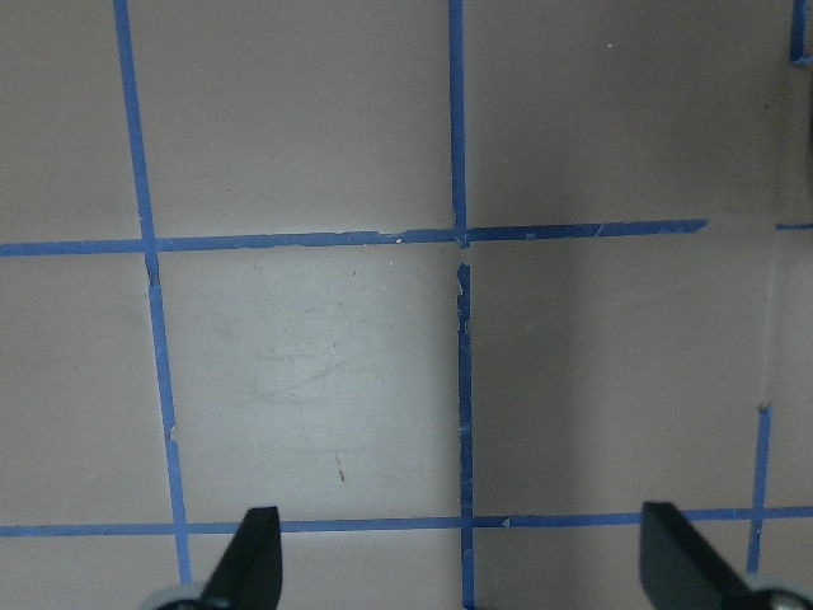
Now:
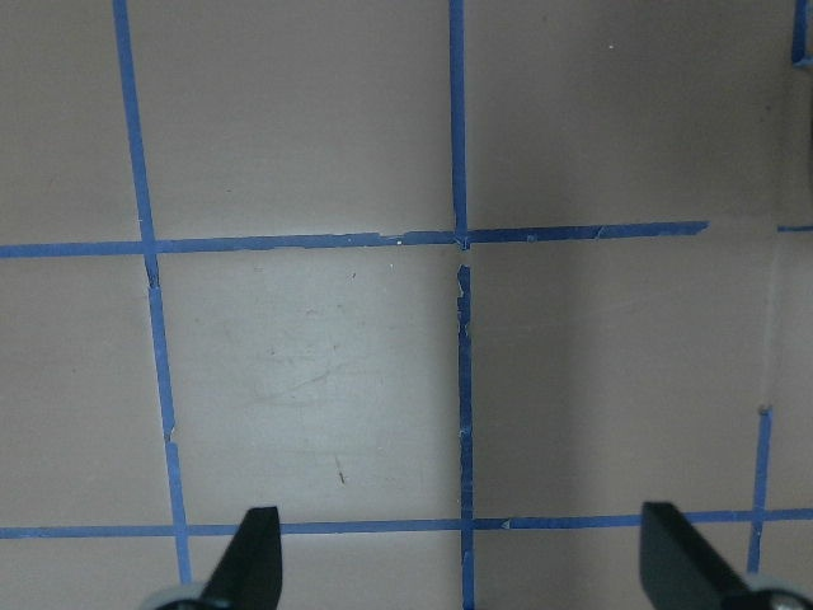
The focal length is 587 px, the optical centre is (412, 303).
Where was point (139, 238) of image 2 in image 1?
[139, 236]
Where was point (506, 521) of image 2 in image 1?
[506, 519]
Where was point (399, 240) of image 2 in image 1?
[399, 239]
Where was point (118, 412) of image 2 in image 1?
[118, 410]
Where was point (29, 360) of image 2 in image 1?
[30, 358]
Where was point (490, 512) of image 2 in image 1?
[490, 510]
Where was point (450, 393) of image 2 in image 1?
[450, 391]
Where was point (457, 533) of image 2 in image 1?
[457, 531]
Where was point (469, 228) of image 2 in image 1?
[468, 226]
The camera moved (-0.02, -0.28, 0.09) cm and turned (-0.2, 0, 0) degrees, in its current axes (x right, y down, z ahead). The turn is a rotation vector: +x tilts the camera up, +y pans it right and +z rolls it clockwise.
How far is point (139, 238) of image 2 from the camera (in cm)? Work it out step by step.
In image 1: (139, 236)
Lens distortion: small
Corrected for the turn = (139, 236) rotated by (0.2, 0, 0) degrees = (139, 234)
Parallax in y = 234 − 238 = -4 px, too small to triangulate
Depth ≈ 45.3 cm
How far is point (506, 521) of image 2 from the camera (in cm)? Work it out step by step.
In image 1: (506, 519)
Lens distortion: small
Corrected for the turn = (506, 519) rotated by (0.2, 0, 0) degrees = (506, 517)
Parallax in y = 517 − 521 = -4 px, too small to triangulate
Depth ≈ 49.6 cm
